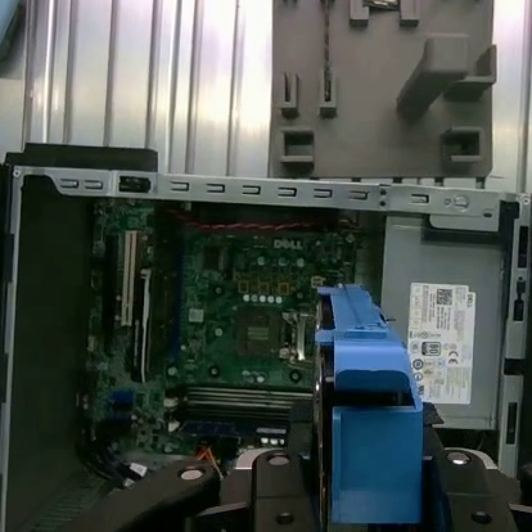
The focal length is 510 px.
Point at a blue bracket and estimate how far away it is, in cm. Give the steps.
Location: (375, 404)
Endpoints: (332, 408), (421, 400)
Size in the image = √((421 − 332)² + (408 − 400)²) = 89 px
Physical size ≈ 2.1 cm
Distance from the camera = focal length × physical size ÷ size in the image = 510 × 2.1 ÷ 89 = 12.0 cm
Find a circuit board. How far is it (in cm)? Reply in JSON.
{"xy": [202, 319], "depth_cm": 47.0}
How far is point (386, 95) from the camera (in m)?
0.48
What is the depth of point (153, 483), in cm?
10.2
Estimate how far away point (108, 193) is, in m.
0.31
